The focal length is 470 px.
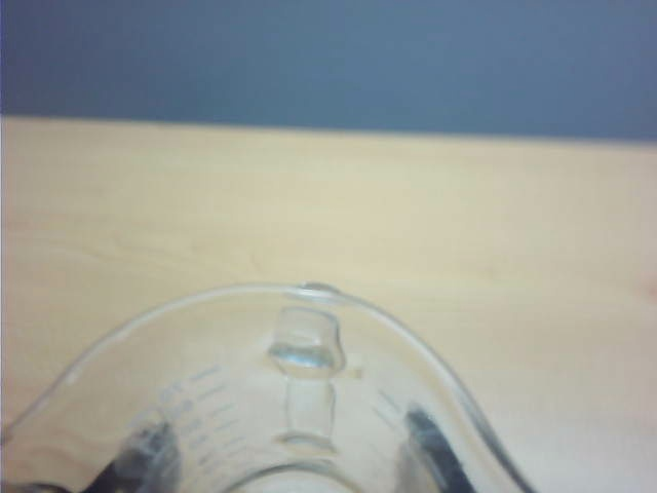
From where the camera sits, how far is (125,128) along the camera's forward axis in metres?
0.527

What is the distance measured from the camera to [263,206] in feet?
1.270

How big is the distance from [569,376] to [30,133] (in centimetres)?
58.5

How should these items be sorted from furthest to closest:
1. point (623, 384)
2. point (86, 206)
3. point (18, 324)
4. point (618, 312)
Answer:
point (86, 206), point (18, 324), point (618, 312), point (623, 384)

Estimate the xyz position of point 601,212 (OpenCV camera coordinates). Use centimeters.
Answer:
(19.9, -2.5, 35.0)

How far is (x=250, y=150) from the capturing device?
46.7 cm

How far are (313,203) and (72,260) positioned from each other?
0.187 metres

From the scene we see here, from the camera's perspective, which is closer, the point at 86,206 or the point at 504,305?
the point at 504,305

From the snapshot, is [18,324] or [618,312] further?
[18,324]

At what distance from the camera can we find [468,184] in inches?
15.43

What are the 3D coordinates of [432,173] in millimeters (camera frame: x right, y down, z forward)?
(86, -63, 411)

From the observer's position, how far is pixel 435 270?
0.312 metres

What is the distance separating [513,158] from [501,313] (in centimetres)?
19.5

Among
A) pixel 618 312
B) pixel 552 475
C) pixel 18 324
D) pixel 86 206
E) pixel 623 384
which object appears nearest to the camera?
pixel 552 475

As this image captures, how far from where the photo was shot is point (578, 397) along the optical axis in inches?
9.16

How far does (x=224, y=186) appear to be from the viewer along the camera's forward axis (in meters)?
0.417

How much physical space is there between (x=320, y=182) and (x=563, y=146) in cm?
22.6

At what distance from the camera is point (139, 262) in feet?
1.119

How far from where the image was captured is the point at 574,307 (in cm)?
27.9

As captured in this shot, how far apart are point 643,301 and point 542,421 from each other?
113mm

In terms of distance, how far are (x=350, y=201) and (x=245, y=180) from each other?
0.340ft

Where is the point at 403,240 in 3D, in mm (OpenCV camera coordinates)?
(51, -3, 339)

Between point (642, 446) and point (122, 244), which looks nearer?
point (642, 446)
